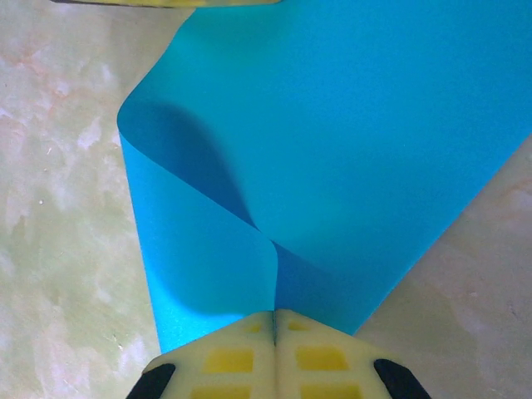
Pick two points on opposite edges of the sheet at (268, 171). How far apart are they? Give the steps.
Actual size ≈ 11.5 cm
Opposite edges: (130, 184), (515, 148)
Size in pixels = √((515 - 130)² + (184 - 148)²) = 387 px
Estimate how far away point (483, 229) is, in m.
0.08
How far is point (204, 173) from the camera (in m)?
0.10
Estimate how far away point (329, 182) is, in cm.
8.7
